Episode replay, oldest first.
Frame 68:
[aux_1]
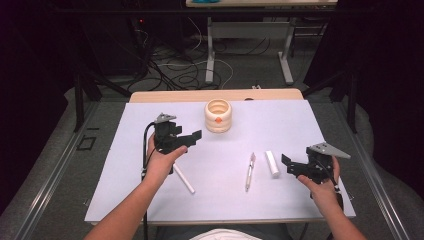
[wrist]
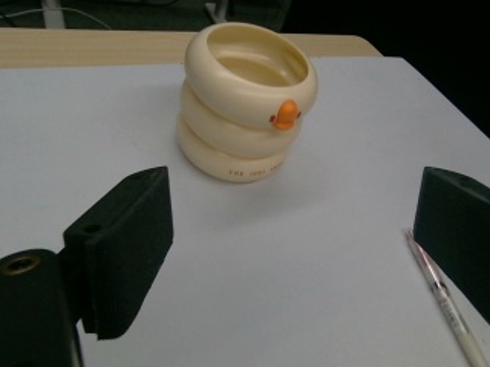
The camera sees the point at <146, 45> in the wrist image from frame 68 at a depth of 40.9 centimetres.
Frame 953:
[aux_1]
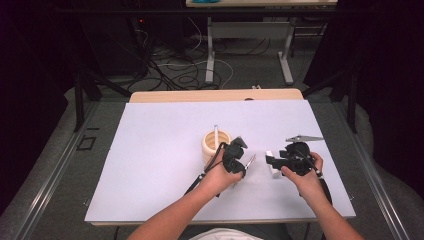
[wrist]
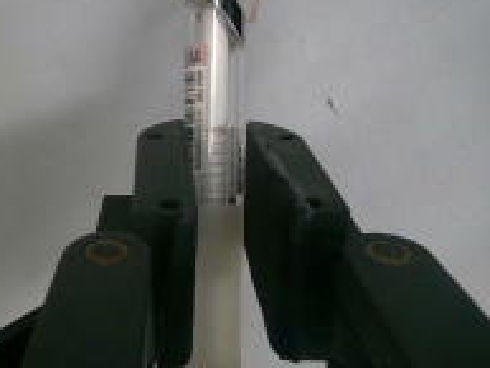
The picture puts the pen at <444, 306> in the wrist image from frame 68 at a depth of 26.2 centimetres.
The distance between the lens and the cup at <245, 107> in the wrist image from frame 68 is 22.2 centimetres.
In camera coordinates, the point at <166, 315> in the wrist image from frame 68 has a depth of 21.2 centimetres.
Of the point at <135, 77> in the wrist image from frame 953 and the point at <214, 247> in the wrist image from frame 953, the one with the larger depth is the point at <135, 77> in the wrist image from frame 953.
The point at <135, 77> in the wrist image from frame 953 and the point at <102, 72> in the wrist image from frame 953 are 0.8 centimetres apart.
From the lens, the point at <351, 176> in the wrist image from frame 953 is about 15.4 centimetres away.
